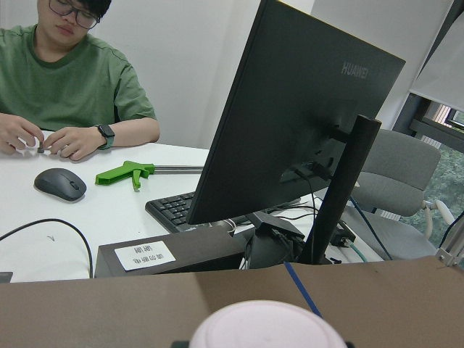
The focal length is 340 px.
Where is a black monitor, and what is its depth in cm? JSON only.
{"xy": [308, 76], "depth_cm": 47.9}
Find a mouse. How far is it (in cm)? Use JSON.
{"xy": [60, 183], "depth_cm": 68.7}
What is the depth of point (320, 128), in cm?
58.2
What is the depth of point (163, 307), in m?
0.385
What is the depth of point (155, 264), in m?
0.493
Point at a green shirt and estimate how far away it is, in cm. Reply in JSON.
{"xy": [89, 88], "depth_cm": 103.5}
